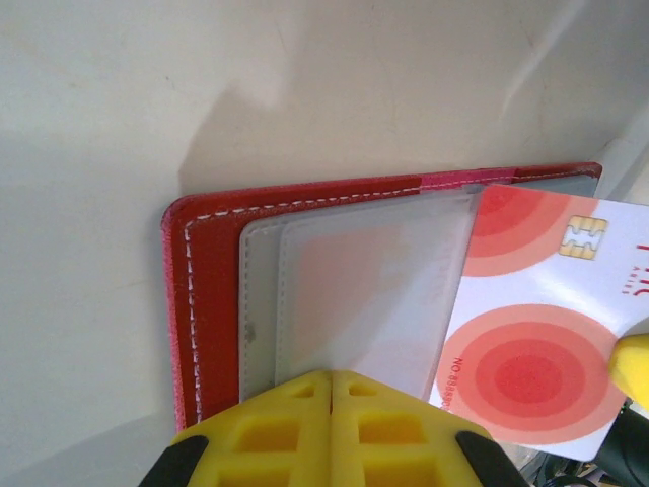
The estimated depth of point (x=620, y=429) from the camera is 34.6 cm.
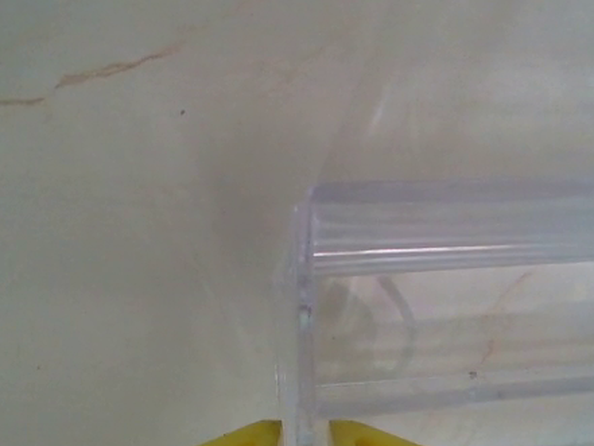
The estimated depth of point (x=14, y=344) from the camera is 12.6 cm.
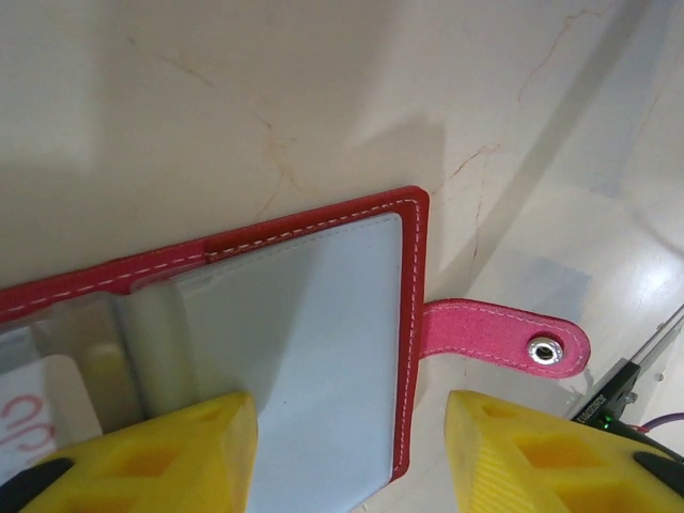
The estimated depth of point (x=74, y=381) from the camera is 6.6 cm.
